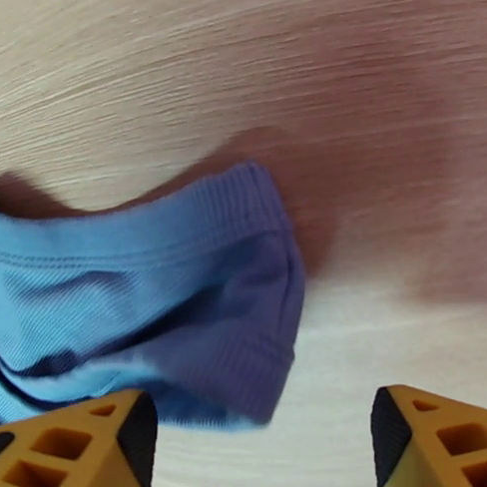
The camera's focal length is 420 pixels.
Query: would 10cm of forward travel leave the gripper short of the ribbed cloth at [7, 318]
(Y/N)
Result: N.
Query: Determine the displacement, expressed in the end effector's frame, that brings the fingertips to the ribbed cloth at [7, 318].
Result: Left by 11.5cm; down by 3.4cm; forward by 5.9cm.
